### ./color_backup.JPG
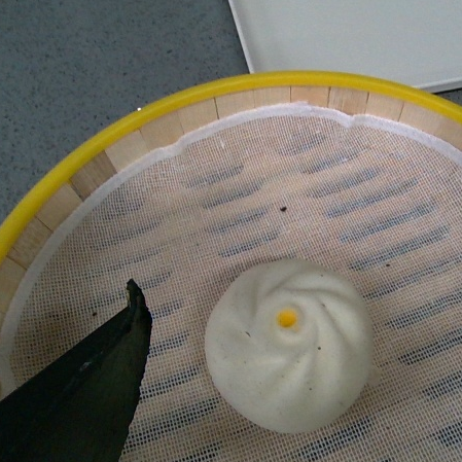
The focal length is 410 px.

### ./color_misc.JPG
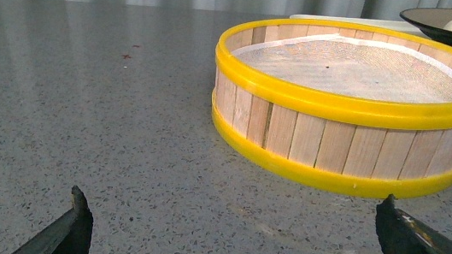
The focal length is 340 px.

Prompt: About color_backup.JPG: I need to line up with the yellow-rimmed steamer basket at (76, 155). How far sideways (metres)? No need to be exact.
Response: Roughly 0.09 m to the left for the yellow-rimmed steamer basket at (76, 155).

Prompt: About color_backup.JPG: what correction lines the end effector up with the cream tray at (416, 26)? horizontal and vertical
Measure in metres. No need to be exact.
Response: Roughly 0.09 m to the right and 0.05 m up.

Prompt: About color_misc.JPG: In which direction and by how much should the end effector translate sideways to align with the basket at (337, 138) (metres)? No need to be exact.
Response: Best guess: 0.08 m to the right.

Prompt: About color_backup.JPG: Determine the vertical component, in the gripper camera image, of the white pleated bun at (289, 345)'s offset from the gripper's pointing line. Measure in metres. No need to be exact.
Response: Jog 0.02 m down.

